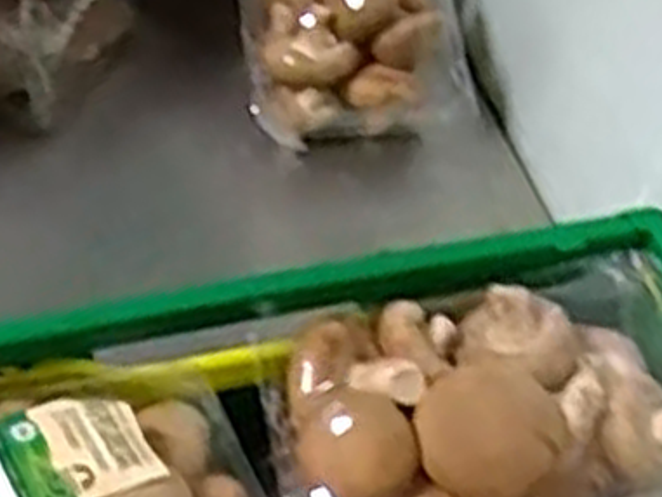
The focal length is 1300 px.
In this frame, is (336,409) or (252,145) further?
(252,145)

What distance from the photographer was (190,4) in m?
0.80

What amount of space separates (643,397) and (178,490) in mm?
187

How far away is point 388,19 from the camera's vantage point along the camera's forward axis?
0.74m

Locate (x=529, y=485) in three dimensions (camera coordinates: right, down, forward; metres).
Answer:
(0.074, 0.090, 0.498)

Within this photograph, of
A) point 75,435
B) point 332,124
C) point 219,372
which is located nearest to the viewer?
point 75,435

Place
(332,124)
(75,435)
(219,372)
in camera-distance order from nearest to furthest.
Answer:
(75,435), (219,372), (332,124)

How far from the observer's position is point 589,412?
0.51 m

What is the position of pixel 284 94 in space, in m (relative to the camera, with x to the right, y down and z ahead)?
(-0.027, -0.087, 0.740)

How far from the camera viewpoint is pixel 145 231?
2.511ft

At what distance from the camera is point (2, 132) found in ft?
2.39

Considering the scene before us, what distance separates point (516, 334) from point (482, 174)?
0.25m

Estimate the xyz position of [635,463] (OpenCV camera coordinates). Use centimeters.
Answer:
(11.7, 8.3, 51.5)

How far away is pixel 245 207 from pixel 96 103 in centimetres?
11.0

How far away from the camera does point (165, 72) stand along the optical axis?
2.604 ft

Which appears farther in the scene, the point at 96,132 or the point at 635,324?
the point at 96,132

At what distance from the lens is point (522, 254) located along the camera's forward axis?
1.845ft

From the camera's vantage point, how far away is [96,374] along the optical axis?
542 mm

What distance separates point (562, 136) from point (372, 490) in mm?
324

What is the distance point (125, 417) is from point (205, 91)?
32.8 cm

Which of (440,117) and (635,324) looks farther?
(440,117)

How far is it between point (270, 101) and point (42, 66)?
13.1cm

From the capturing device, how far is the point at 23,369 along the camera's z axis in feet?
1.71
